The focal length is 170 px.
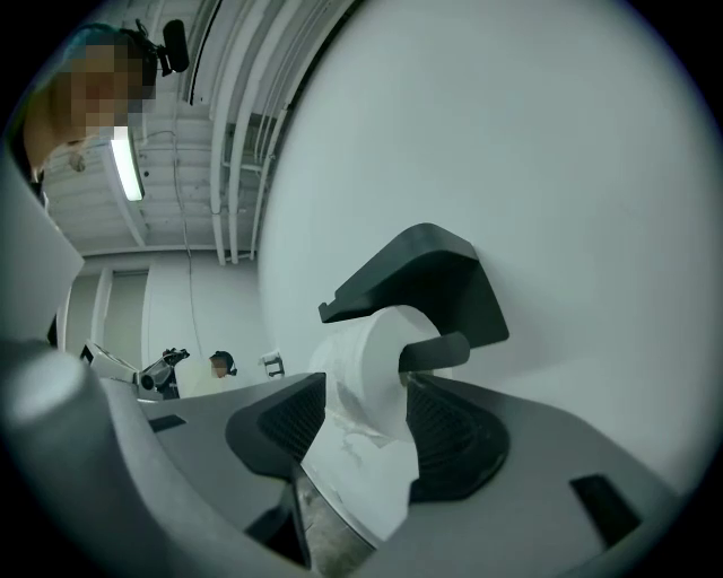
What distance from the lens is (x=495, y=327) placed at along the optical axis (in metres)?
0.132

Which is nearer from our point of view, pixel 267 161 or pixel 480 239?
pixel 480 239

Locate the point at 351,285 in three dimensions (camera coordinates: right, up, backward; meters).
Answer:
(-0.009, 0.002, -0.147)

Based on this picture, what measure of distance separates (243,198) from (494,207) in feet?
6.359

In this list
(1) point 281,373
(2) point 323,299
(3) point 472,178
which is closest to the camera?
(3) point 472,178

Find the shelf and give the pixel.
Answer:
(420, 281)

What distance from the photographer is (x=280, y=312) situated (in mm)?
813

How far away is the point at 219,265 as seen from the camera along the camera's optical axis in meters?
1.682

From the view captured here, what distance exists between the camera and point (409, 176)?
19.7 cm

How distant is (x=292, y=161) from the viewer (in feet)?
2.188

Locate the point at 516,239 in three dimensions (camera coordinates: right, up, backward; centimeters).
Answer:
(13.3, 4.1, -11.4)

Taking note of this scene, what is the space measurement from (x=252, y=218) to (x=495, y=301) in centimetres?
206.7

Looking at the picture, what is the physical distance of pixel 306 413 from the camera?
0.252ft

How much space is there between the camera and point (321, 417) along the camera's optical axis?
92 mm

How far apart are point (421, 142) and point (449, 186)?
8.1 centimetres

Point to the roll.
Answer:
[364,385]

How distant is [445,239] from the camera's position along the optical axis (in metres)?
0.103

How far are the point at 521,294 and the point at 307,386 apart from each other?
0.571 feet

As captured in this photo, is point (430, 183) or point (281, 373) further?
point (281, 373)
